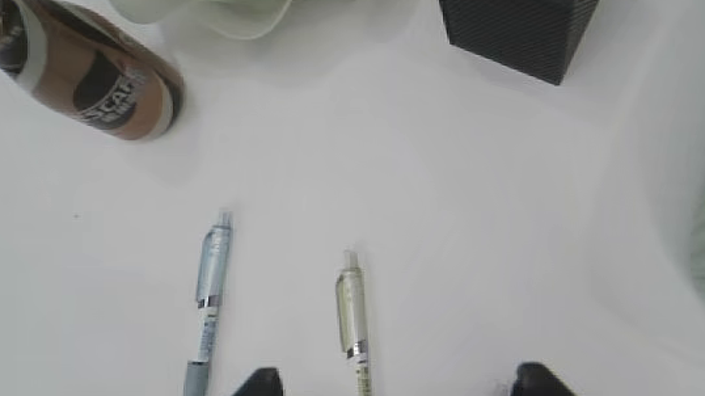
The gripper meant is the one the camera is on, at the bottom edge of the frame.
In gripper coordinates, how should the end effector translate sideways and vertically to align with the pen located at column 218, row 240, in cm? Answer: In gripper coordinates, pointing the fingers straight at the pen located at column 218, row 240 calls for a shift of 10.3 centimetres left and 8.6 centimetres down.
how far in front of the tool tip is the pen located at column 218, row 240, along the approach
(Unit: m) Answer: Looks like 0.266 metres.
